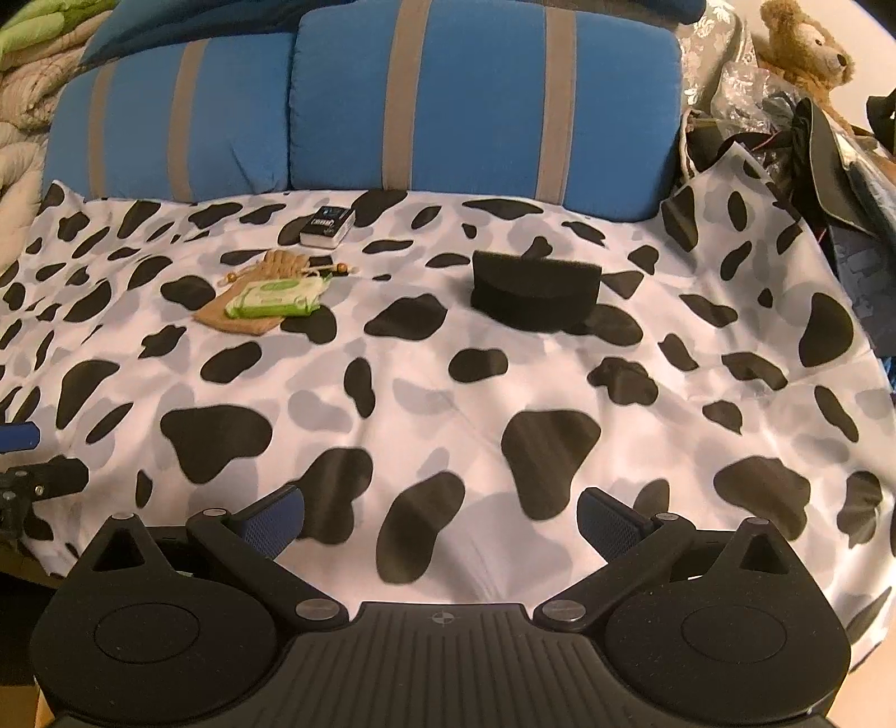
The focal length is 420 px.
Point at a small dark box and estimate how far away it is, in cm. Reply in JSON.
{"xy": [327, 225], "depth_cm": 49.0}
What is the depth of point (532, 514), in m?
0.26
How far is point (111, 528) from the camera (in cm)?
6.7
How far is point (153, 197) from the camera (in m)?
0.56
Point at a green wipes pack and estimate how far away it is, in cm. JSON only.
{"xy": [276, 298], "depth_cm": 38.2}
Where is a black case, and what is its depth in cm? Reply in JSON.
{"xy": [535, 287], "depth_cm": 35.6}
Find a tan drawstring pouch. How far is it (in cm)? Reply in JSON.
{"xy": [248, 325], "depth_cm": 37.6}
